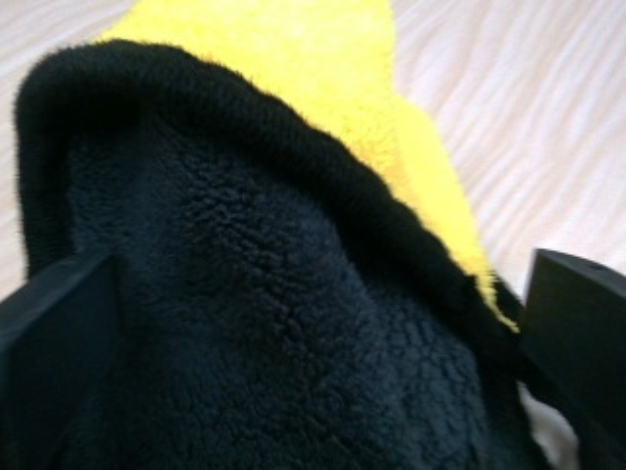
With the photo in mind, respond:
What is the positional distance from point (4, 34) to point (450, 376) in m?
0.270

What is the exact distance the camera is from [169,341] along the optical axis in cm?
8.2

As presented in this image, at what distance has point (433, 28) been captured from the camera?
8.82 inches

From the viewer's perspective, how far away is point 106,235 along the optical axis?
0.277 ft

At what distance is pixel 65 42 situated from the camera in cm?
21.3

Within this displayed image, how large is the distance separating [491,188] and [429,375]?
10.6 cm

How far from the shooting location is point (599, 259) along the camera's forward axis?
0.501 ft

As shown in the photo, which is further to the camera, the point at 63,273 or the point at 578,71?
the point at 578,71

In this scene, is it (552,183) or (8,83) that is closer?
(552,183)

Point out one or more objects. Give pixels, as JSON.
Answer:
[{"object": "fleece", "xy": [259, 324]}]

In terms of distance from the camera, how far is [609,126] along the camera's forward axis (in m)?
0.189

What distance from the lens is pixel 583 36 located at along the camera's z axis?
0.223 metres

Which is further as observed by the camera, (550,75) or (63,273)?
(550,75)

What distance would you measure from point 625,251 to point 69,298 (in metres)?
0.172

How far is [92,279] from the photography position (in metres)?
0.073

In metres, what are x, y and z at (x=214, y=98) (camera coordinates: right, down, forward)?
(-0.017, -0.023, 0.072)

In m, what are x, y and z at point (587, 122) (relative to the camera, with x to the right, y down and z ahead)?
(0.117, -0.048, 0.190)

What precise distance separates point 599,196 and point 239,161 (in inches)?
5.99
